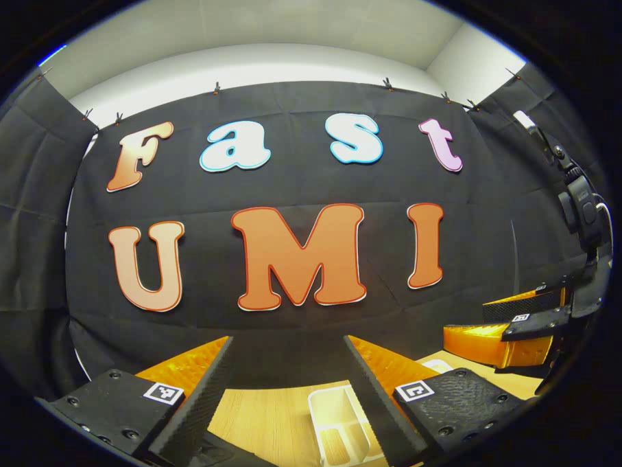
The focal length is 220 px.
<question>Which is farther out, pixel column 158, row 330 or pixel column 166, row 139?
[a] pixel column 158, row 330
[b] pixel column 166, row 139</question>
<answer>b</answer>
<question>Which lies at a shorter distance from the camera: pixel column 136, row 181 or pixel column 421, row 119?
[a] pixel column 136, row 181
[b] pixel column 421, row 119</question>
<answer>a</answer>
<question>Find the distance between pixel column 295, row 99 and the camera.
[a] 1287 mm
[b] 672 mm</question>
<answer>b</answer>
